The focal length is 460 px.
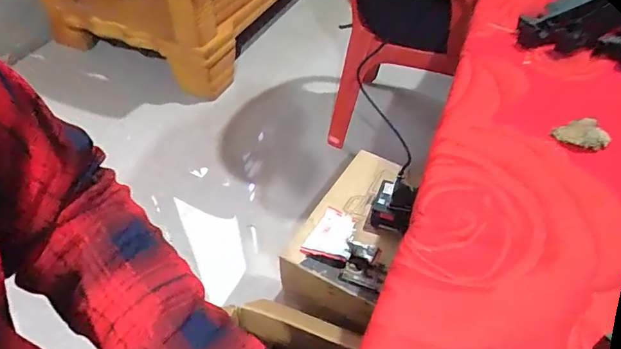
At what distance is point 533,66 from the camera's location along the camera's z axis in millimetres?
693

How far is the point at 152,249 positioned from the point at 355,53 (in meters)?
0.977

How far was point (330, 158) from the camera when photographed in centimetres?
134.8

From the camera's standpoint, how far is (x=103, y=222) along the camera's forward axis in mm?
286

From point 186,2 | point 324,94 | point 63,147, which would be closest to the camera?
point 63,147

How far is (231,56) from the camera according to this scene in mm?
1497

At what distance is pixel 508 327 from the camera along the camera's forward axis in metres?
0.373

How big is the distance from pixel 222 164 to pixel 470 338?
3.471ft

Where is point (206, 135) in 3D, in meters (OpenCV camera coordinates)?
(-0.306, -0.113, 1.359)

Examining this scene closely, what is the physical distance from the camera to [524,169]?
0.523 m

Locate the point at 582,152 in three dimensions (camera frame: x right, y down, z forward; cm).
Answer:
(31.3, -2.6, 53.2)

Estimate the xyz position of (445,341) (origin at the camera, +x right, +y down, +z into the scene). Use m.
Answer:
(0.106, 0.132, 0.366)

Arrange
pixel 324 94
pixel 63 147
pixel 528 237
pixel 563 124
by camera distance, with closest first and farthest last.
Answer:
pixel 63 147 < pixel 528 237 < pixel 563 124 < pixel 324 94

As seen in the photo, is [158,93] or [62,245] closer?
[62,245]

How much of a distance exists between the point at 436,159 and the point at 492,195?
7.2cm

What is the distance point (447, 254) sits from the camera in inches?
16.79

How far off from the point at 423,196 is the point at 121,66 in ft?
4.810

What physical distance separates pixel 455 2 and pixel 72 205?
948 mm

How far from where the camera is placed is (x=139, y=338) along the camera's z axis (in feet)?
0.827

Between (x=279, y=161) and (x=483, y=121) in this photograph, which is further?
(x=279, y=161)

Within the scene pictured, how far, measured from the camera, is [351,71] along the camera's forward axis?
1.206 metres

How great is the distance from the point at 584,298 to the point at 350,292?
1.358 feet

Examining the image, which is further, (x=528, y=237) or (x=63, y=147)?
(x=528, y=237)
